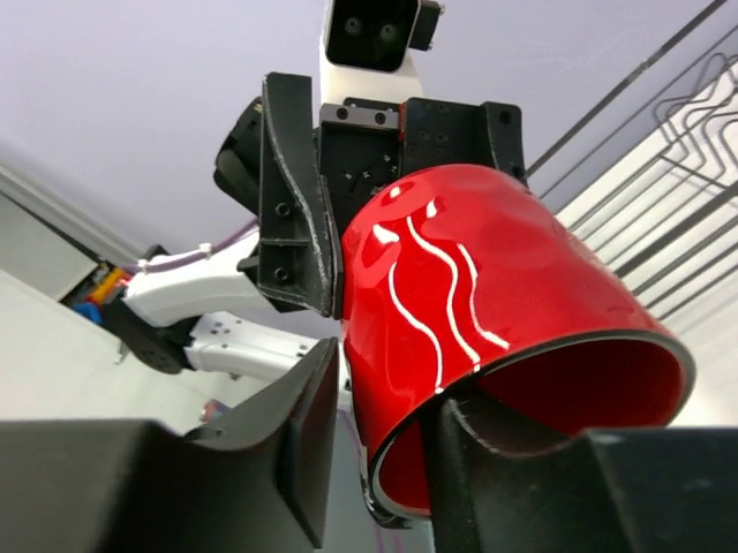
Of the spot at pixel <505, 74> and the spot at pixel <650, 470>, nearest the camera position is the spot at pixel <650, 470>.
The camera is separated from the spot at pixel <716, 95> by 22 inches.
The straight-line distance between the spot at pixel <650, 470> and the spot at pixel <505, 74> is 26 inches.
